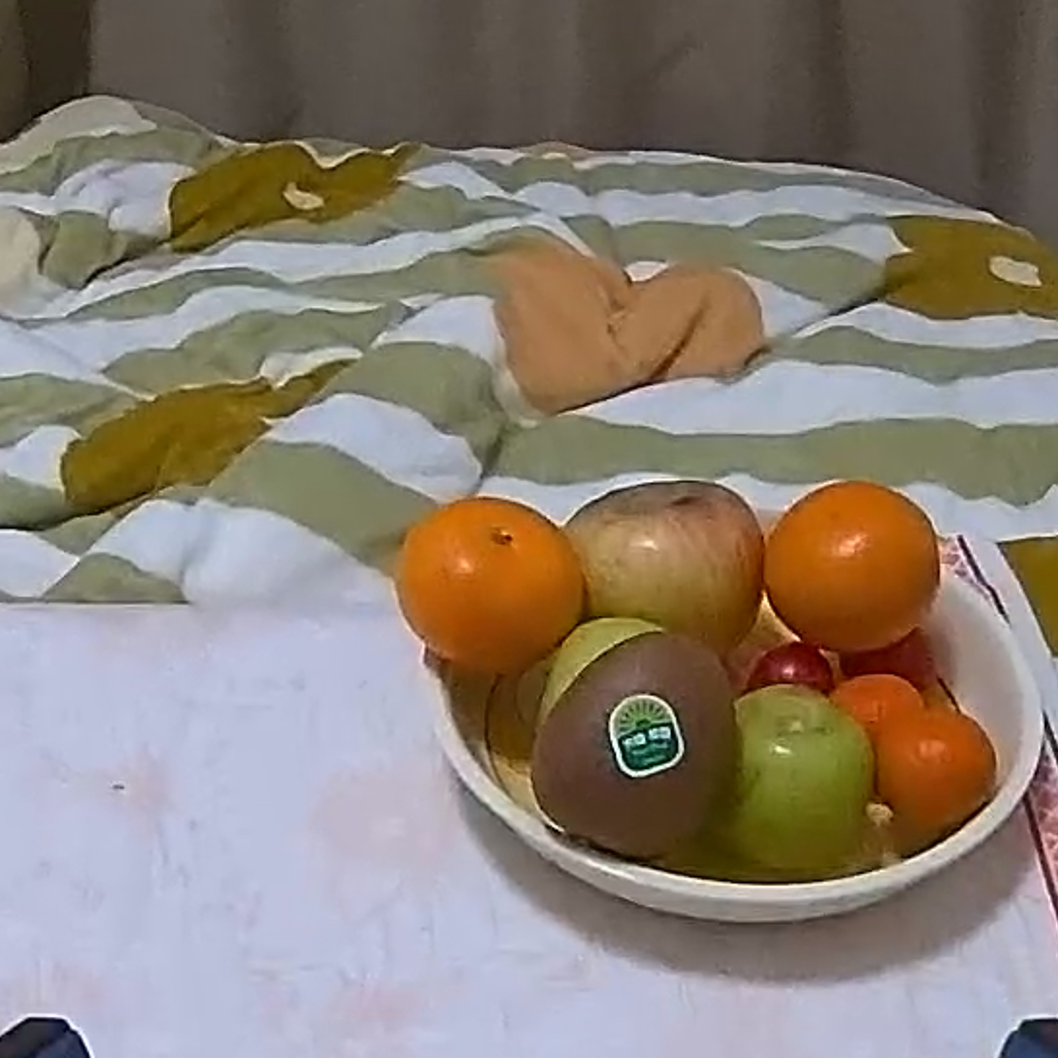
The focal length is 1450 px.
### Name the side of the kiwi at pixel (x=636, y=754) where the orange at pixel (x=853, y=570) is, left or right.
right

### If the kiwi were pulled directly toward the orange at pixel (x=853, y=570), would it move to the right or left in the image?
right

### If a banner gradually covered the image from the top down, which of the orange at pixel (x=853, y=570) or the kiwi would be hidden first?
the orange

